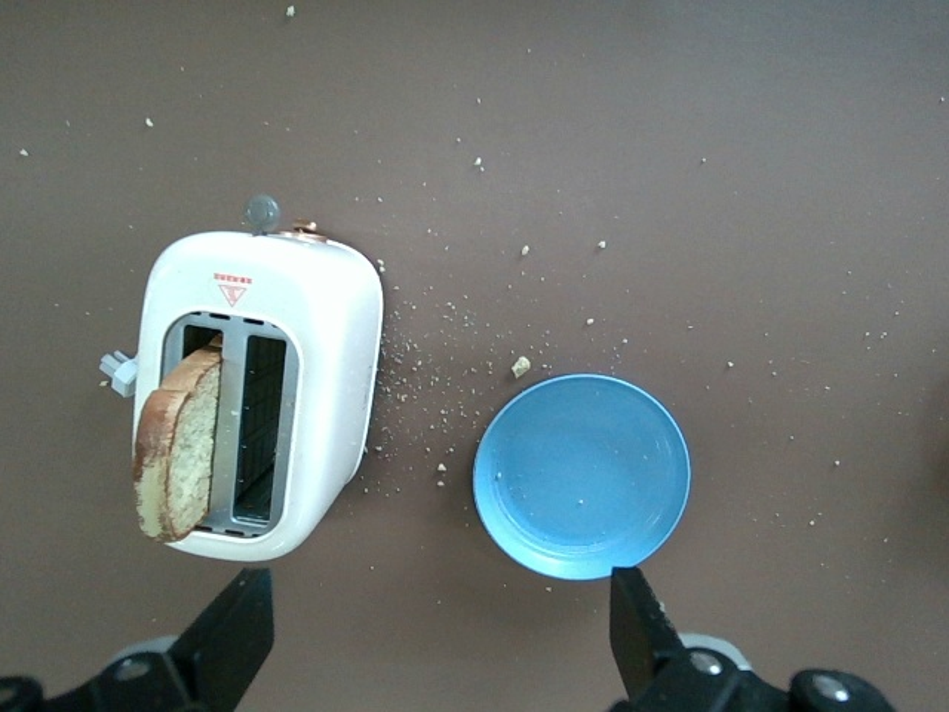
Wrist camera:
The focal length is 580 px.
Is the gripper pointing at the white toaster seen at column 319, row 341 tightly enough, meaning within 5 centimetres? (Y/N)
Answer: N.
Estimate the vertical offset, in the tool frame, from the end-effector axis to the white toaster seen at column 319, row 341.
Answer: The TCP, moving up or down in the gripper's frame to center on the white toaster seen at column 319, row 341, needs to go 5.7 centimetres up.
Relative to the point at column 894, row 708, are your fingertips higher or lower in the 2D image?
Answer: In the 2D image, the fingertips appear higher than the point at column 894, row 708.
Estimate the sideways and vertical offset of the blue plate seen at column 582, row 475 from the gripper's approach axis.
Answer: The sideways and vertical offset from the gripper's axis to the blue plate seen at column 582, row 475 is 10.6 centimetres right and 7.7 centimetres down.
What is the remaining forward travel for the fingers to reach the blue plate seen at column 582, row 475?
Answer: About 37.1 centimetres along the axis.
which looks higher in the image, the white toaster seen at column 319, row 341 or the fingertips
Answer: The white toaster seen at column 319, row 341 is higher in the image.
